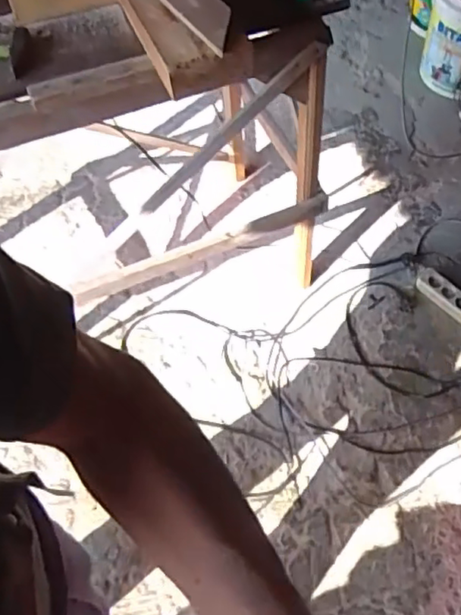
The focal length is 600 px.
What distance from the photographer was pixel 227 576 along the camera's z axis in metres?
0.376

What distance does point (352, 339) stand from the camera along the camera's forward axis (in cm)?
148.8

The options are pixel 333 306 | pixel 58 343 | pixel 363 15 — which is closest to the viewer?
pixel 58 343

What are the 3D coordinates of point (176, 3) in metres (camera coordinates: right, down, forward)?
(-0.072, -0.403, 0.771)

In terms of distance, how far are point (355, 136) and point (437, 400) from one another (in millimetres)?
860

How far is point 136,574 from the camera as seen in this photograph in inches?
50.76

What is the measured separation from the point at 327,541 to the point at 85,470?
97.6 centimetres

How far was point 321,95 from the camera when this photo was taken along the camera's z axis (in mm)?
995

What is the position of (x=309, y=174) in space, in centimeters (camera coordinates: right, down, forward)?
(15.8, -26.4, 115.3)

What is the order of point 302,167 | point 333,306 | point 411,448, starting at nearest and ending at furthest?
point 302,167
point 411,448
point 333,306

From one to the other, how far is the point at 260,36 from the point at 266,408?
0.845m

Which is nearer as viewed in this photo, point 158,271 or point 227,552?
point 227,552

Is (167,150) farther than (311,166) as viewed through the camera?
Yes

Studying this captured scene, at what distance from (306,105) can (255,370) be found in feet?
2.255

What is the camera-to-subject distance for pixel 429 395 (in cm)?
139.2

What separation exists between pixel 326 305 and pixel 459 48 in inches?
36.56

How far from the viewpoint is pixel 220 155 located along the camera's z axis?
1.642 m

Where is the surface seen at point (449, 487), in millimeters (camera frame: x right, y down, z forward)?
(478, 387, 1301)

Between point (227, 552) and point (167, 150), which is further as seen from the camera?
point (167, 150)

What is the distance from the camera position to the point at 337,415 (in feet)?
4.592

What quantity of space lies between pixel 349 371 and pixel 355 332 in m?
0.108

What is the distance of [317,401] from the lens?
1423mm

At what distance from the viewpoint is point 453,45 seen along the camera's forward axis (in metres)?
1.704
